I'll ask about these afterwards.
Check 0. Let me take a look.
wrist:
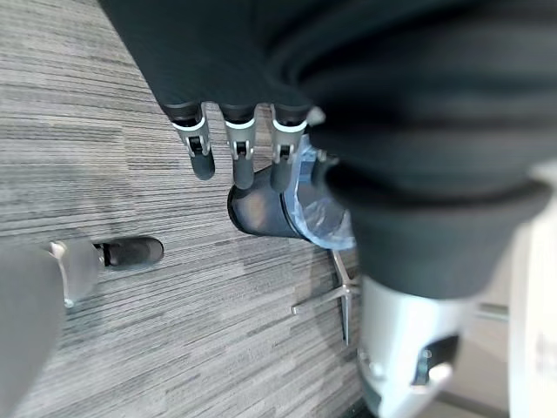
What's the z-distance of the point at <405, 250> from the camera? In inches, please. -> about 2.3 inches
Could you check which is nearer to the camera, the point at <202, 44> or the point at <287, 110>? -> the point at <202, 44>
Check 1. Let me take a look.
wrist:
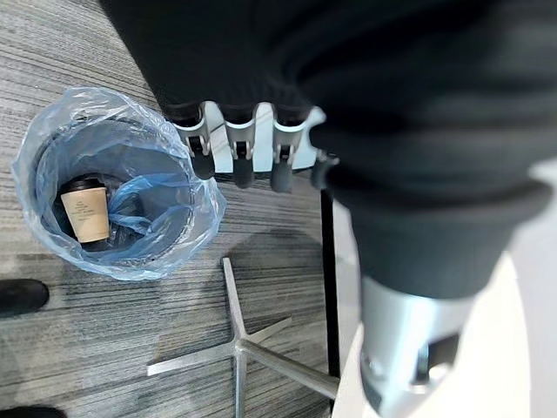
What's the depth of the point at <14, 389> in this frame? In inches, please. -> about 18.0 inches
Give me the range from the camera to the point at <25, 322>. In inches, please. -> about 18.7 inches
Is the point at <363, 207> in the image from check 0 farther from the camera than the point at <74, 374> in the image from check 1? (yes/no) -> no
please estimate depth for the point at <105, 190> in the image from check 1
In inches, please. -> about 20.6 inches
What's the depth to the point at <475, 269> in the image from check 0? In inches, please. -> about 2.4 inches
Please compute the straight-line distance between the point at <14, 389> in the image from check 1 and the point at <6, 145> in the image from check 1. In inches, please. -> about 16.7 inches
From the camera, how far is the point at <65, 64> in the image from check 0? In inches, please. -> about 18.9 inches
